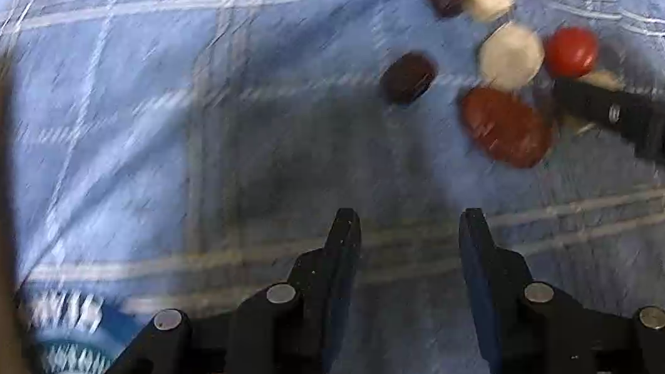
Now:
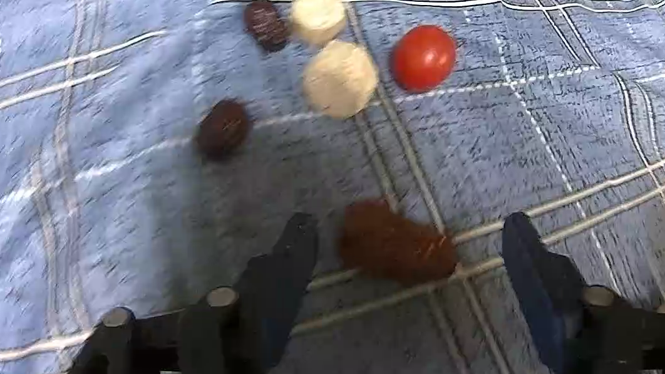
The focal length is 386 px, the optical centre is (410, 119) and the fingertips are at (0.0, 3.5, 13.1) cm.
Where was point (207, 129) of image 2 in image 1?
[398, 74]
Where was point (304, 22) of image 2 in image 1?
[480, 0]
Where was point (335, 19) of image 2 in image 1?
[505, 3]
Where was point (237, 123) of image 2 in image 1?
[426, 75]
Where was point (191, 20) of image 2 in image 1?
out of view
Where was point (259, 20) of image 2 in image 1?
out of view
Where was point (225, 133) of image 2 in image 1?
[418, 81]
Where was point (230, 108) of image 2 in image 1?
[420, 60]
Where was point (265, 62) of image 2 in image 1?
[441, 25]
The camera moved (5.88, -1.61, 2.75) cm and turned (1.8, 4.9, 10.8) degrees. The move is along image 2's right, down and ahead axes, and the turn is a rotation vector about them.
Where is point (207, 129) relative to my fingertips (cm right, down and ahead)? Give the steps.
In image 1: (398, 74)
Lens distortion: too large to triangulate
Depth ≈ 13.9 cm
Right of the camera ≈ -8.1 cm
Down from the camera ≈ 0.4 cm
Offset = (right, down, depth) - fingertips = (-8.1, 0.4, 13.9) - (0.0, 3.5, 13.1) = (-8.1, -3.1, 0.8) cm
Is that point where the fingertips would close? no
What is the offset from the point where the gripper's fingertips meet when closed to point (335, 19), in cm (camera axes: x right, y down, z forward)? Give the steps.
In image 1: (505, 3)
Lens distortion: small
With the camera's turn undone = (505, 3) rotated by (-1.8, -4.9, -10.8) degrees = (449, 5)
Shift in x = 449 - 335 = 114 px
Pixels from centre = 449 - 410 = 39 px
Depth = (focal length * move right - pixels from centre * move ahead) / shift = (386 * 5.88 - 39 * 2.75) / 114 = (2269.68 - 107.25) / 114 = 2162.43 / 114 = 19.0 cm
Right of the camera ≈ -3.8 cm
Down from the camera ≈ -5.1 cm
Offset = (right, down, depth) - fingertips = (-3.8, -5.1, 19.0) - (0.0, 3.5, 13.1) = (-3.8, -8.6, 5.9) cm
Is that point where the fingertips would close? no
